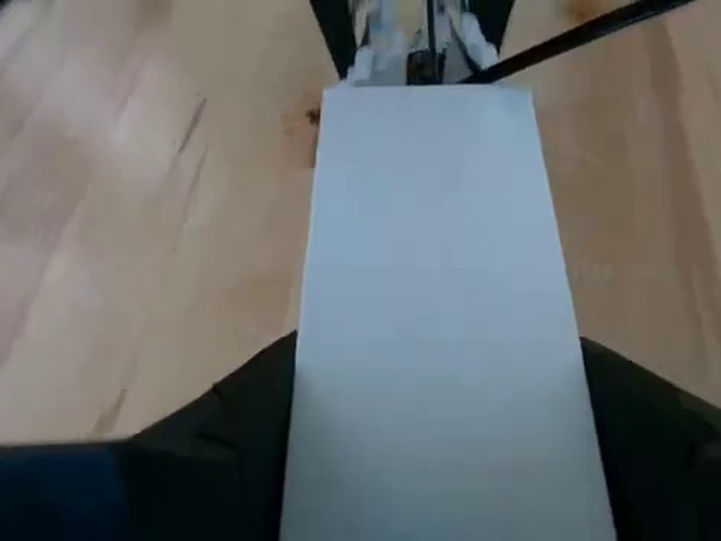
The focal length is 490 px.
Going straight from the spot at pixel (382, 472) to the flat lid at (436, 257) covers 3.7 centimetres.
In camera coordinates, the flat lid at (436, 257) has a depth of 8.6 centimetres.
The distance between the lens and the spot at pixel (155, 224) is 17.2 centimetres.
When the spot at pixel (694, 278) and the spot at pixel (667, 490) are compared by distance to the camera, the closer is the spot at pixel (667, 490).
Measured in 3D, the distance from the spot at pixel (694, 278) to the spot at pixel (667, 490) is 9.1 centimetres.
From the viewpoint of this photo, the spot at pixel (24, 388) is 14.9 centimetres away.
